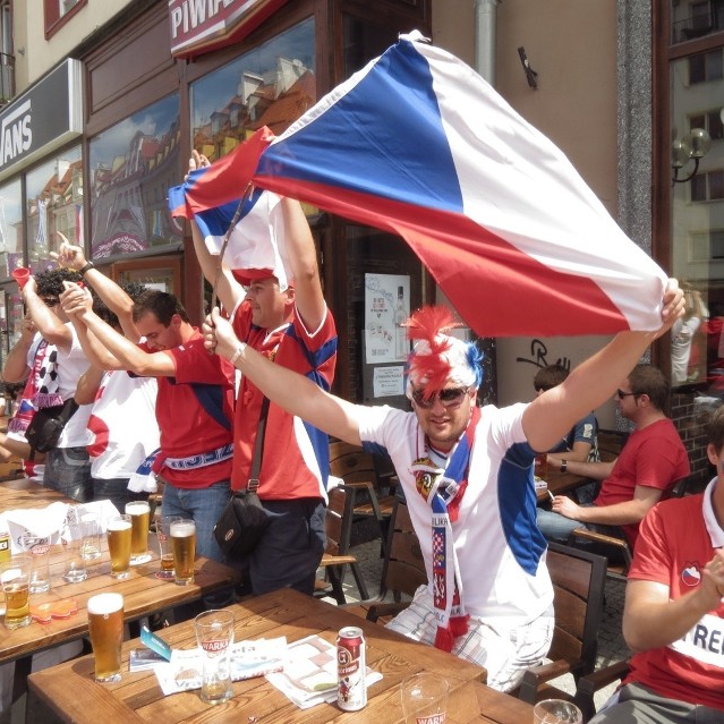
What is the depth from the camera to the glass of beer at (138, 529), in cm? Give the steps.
Opposite edges: (137, 501), (138, 564)
Physical size parallel to the image plane ≈ 27.2 cm
Size in the image = sqrt((138 - 137)^2 + (564 - 501)^2) = 63 px
Focal length ≈ 690 px
Depth = focal length * physical size / size in the image = 690 * 27.2 / 63 = 297.9 cm
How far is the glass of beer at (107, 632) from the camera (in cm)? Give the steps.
Opposite edges: (105, 592), (105, 683)
Physical size parallel to the image plane ≈ 26.4 cm
Size in the image = 683 - 592 = 91 px
Depth = focal length * physical size / size in the image = 690 * 26.4 / 91 = 200.2 cm
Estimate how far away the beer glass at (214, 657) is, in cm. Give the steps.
Opposite edges: (213, 610), (219, 704)
Physical size parallel to the image plane ≈ 26.1 cm
Size in the image = sqrt((219 - 213)^2 + (704 - 610)^2) = 94 px
Depth = focal length * physical size / size in the image = 690 * 26.1 / 94 = 191.6 cm
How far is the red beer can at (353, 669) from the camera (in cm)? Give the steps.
Opposite edges: (351, 626), (352, 711)
Physical size parallel to the image plane ≈ 22.6 cm
Size in the image = sqrt((352 - 351)^2 + (711 - 626)^2) = 85 px
Depth = focal length * physical size / size in the image = 690 * 22.6 / 85 = 183.5 cm
